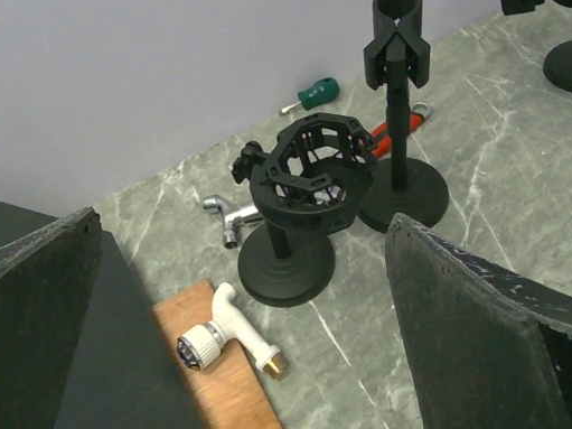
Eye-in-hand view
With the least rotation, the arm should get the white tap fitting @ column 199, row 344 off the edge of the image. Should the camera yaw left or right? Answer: Right
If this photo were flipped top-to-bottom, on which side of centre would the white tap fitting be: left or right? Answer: Left
